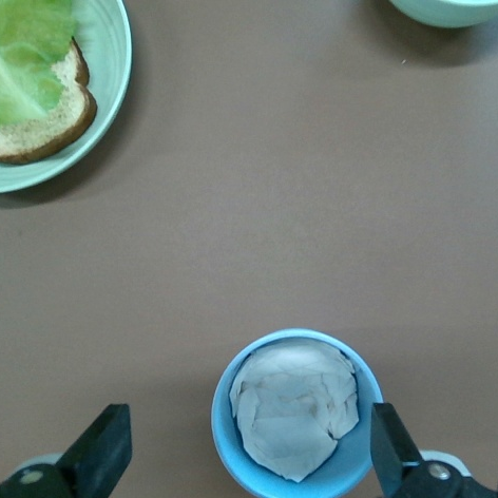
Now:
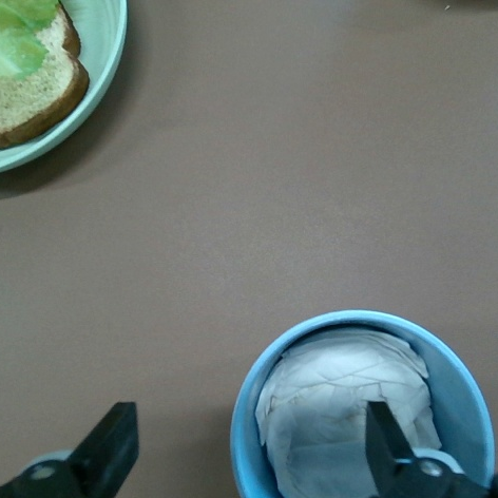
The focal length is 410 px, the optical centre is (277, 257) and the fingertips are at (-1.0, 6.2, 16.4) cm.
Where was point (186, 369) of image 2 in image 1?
[176, 354]
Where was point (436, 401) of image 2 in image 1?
[359, 389]
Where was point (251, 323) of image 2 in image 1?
[229, 319]
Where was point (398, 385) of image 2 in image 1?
[334, 376]
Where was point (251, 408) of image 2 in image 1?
[227, 391]
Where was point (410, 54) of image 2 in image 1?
[371, 100]
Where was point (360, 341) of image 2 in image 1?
[308, 344]
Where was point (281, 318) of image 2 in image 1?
[252, 316]
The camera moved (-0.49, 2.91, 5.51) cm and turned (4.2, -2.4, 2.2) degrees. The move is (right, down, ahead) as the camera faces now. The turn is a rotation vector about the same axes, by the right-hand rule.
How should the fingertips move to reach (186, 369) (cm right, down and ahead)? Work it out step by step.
In image 1: (176, 354)
Lens distortion: small
With the camera's turn undone = (176, 354) rotated by (-4.2, 2.4, -2.2) degrees = (197, 389)
Disparity in y = 389 - 369 = 20 px
Pixels from centre = 389 - 257 = 132 px
Depth = (focal length × move down - pixels from centre × move ahead) / disparity = (410 × 2.91 - 132 × 5.51) / 20 = (1193.1 - 727.32) / 20 = 465.78 / 20 = 23.3 cm
Right of the camera = (x - centre x) × depth / focal length = (186 - 277) × 23.3 / 410 = -5.2 cm
Down from the camera = (y - centre y) × depth / focal length = (369 - 257) × 23.3 / 410 = 6.4 cm
From the fingertips = (right, down, depth) - fingertips = (-5.2, 6.4, 23.3) - (-1.0, 6.2, 16.4) = (-4.2, 0.2, 6.9) cm
Would the fingertips close on that exact spot? no
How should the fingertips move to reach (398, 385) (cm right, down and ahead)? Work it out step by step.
In image 1: (334, 376)
Lens distortion: small
With the camera's turn undone = (334, 376) rotated by (-4.2, 2.4, -2.2) degrees = (359, 408)
Disparity in x = 359 - 398 = -39 px
Pixels from centre = 359 - 277 = 82 px
Depth = (focal length × move right - pixels from centre × move ahead) / disparity = (410 × (-0.49) - 82 × 5.51) / (-39) = (-200.9 - 451.82) / (-39) = -652.72 / (-39) = 16.7 cm
Right of the camera = (x - centre x) × depth / focal length = (398 - 277) × 16.7 / 410 = 4.9 cm
Down from the camera = (y - centre y) × depth / focal length = (385 - 257) × 16.7 / 410 = 5.2 cm
From the fingertips = (right, down, depth) - fingertips = (4.9, 5.2, 16.7) - (-1.0, 6.2, 16.4) = (5.9, -1.0, 0.3) cm
Would the fingertips close on that exact spot? no
